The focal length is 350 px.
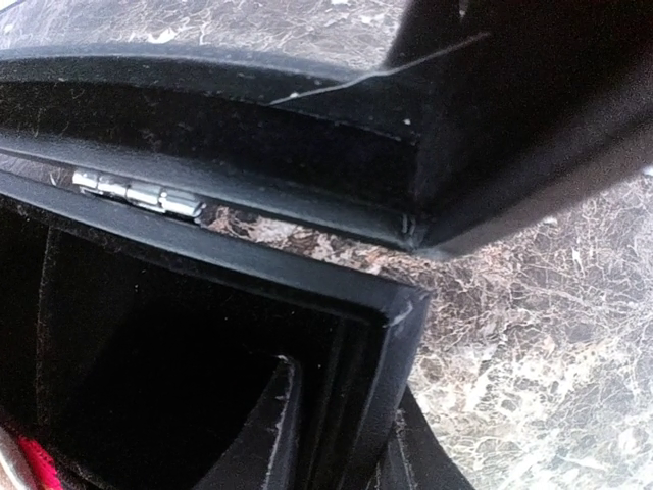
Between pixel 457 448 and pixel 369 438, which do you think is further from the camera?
pixel 457 448

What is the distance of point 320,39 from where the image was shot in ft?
0.440

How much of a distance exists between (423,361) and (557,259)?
0.229ft

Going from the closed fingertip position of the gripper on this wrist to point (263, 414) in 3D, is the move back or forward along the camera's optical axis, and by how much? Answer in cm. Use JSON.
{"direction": "back", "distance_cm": 2.6}

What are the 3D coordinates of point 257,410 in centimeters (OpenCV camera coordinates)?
(-1.0, 2.9, 5.6)

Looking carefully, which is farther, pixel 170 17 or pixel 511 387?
pixel 170 17

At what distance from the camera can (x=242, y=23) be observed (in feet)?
0.454

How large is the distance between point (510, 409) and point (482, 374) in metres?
0.023

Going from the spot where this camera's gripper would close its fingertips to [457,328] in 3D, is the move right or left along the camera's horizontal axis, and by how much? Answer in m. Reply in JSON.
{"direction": "right", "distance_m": 0.053}

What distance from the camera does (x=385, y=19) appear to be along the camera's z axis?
132 mm

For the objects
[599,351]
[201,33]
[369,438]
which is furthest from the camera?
[201,33]

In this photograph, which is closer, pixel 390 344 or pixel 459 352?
pixel 390 344

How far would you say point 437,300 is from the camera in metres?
0.125

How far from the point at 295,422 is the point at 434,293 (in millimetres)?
80

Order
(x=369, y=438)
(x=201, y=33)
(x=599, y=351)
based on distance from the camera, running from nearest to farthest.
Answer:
(x=369, y=438)
(x=599, y=351)
(x=201, y=33)

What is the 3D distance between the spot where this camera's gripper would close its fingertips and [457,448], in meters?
0.090

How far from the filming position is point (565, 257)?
0.394ft

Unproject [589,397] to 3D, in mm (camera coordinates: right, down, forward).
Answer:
(124, 69, 115)

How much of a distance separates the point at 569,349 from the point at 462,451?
2.48 inches

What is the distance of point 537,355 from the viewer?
0.120m

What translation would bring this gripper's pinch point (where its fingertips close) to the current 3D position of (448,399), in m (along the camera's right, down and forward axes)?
(0.051, 0.031, 0.042)

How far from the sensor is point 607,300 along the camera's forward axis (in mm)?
117

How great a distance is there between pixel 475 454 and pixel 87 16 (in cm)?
31.5

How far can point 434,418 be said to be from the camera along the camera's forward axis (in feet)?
0.405

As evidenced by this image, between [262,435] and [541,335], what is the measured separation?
12.3 cm

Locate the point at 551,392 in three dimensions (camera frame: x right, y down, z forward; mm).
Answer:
(101, 63, 118)

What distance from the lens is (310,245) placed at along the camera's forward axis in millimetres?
131
